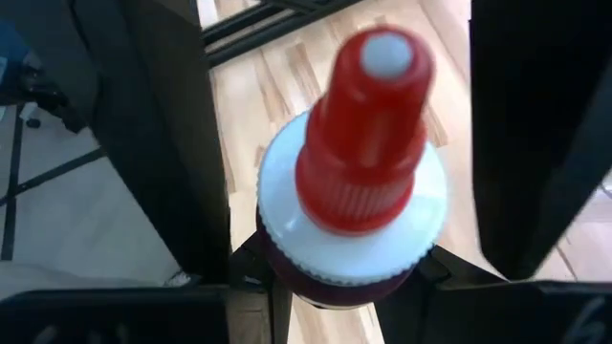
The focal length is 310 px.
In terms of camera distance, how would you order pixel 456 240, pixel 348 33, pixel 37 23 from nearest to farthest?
1. pixel 37 23
2. pixel 456 240
3. pixel 348 33

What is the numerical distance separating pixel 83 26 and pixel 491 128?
71 millimetres

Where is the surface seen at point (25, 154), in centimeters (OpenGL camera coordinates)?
(-175.3, 9.2, -193.5)

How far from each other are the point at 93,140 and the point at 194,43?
83.64 inches

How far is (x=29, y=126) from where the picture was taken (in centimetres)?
200.2

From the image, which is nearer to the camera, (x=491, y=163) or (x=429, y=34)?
(x=491, y=163)

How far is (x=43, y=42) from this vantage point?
0.04 m

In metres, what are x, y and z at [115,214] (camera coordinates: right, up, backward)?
(-0.969, -0.233, -1.583)

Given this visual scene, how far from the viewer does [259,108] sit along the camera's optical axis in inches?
19.33

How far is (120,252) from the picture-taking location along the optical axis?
1.49 m

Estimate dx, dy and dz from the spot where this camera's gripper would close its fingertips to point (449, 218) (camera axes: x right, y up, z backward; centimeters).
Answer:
(16.0, -3.9, -25.4)

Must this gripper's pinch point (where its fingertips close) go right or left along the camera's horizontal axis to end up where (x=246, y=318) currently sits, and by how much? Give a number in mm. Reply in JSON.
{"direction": "left", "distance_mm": 17}

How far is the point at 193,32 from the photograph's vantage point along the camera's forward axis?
64 millimetres

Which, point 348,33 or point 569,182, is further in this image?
point 348,33

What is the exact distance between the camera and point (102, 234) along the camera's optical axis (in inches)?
61.46

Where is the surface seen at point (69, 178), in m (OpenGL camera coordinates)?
(-1.342, -0.052, -1.759)

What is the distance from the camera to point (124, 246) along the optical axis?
150.2 cm

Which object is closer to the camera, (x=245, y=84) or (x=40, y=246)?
(x=245, y=84)

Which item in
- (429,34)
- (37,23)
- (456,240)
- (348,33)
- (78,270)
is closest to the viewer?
(37,23)

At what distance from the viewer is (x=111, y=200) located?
162.1 cm

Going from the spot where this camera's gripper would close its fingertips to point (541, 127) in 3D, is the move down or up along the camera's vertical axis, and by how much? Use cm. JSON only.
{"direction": "up", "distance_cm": 2.5}

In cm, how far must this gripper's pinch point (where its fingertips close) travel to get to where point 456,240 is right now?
30.1

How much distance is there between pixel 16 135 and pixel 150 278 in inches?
59.95

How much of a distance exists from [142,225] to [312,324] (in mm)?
1401

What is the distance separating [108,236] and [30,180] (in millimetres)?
774

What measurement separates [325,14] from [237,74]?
17.6 centimetres

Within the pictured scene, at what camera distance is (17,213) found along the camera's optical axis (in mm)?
1782
